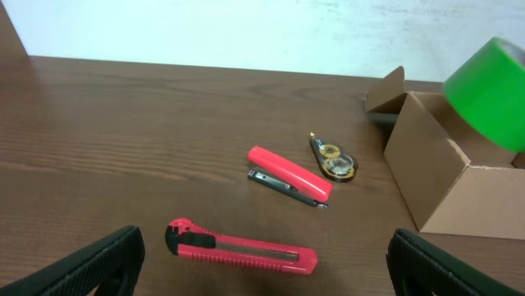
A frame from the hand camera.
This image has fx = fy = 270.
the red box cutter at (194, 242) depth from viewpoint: 25 centimeters.
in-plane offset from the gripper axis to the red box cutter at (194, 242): Left 6 centimeters, down 11 centimeters.
